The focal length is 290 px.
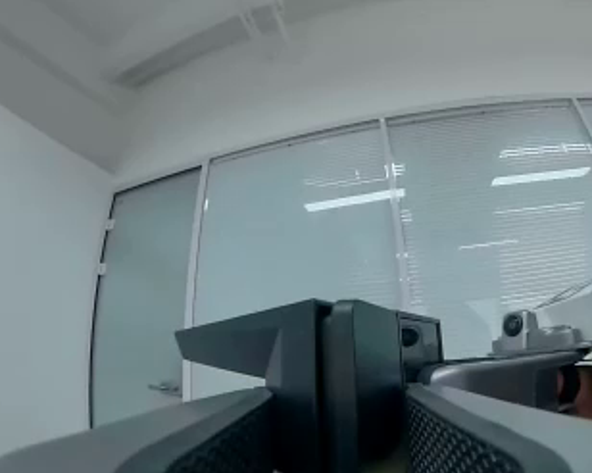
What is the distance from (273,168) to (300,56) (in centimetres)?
90.7

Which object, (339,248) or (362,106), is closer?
(339,248)

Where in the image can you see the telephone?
(348,370)

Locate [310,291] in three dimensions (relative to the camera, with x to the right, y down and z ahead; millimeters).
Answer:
(63, 248, 1295)

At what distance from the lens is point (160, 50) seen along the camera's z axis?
204.5 cm

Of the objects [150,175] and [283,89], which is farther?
[150,175]

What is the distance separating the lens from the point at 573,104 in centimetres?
102.4

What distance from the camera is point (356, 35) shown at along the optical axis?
172.4 cm

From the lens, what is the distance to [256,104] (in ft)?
5.980

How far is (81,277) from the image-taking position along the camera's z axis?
1.822m

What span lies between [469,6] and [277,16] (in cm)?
131.5

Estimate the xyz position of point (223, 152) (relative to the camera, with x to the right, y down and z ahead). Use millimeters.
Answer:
(-451, -516, 1766)

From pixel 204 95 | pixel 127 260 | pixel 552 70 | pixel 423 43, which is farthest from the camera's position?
pixel 204 95

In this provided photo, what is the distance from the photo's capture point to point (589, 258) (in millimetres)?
832

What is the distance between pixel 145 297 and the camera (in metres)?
1.694

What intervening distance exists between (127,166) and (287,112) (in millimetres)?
1391

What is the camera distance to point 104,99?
88.76 inches

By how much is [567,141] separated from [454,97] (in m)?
0.622
